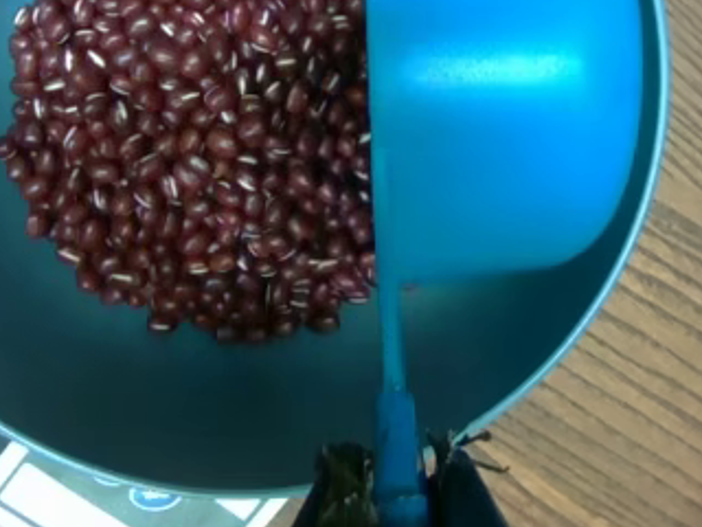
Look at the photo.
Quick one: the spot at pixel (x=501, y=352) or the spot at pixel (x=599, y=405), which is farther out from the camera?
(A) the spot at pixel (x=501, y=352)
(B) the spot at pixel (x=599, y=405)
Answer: B
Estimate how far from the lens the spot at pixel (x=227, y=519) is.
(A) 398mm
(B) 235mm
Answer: B
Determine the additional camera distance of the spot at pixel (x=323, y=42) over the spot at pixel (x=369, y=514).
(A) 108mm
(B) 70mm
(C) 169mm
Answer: A
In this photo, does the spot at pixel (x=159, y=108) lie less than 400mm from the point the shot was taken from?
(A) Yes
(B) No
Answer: A
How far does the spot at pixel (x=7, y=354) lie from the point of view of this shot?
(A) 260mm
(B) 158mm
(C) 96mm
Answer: B
